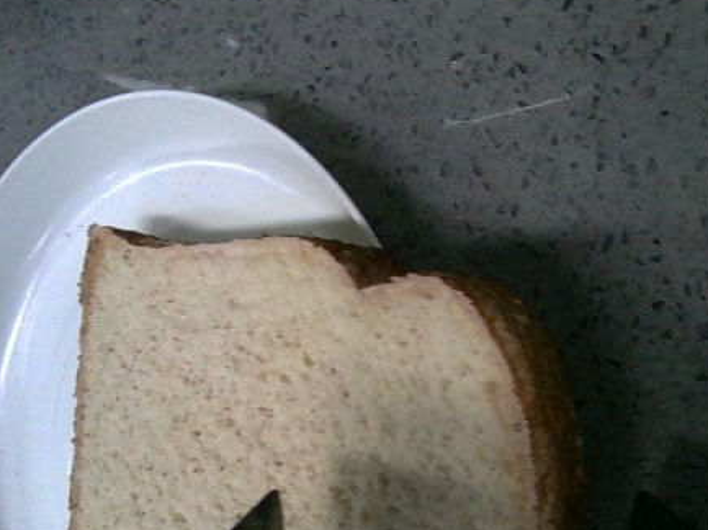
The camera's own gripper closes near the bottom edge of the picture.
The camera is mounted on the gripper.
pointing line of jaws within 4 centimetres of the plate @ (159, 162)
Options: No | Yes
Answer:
No
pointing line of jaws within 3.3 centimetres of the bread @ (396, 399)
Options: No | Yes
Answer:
Yes
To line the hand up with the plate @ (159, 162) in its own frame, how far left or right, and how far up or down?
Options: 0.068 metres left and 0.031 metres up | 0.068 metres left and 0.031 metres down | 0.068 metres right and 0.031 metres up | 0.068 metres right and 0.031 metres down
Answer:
0.068 metres left and 0.031 metres up
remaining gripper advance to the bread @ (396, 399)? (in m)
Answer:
0.009 metres
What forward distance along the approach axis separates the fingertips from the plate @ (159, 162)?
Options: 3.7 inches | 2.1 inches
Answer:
3.7 inches
